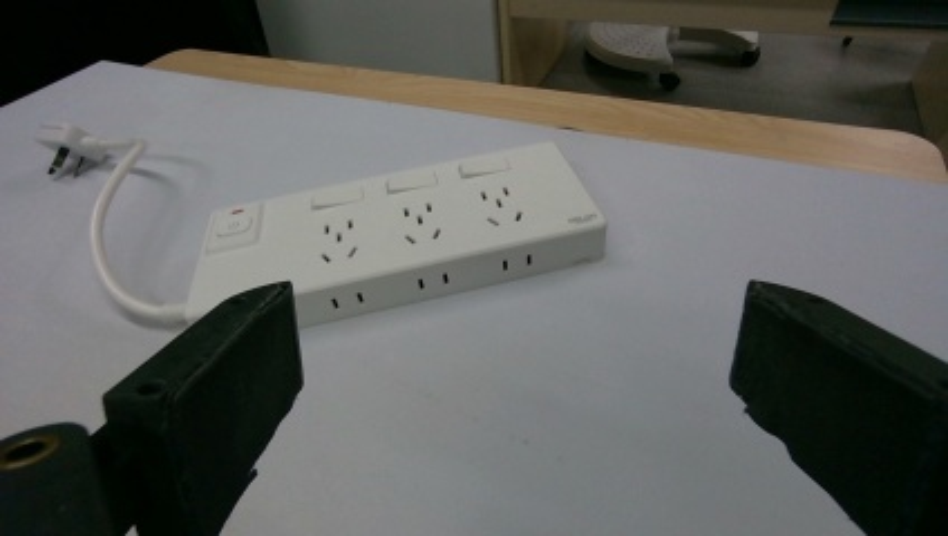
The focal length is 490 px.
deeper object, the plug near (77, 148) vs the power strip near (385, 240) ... the plug
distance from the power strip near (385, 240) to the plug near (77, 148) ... 29.5 centimetres
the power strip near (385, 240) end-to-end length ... 21.1 centimetres
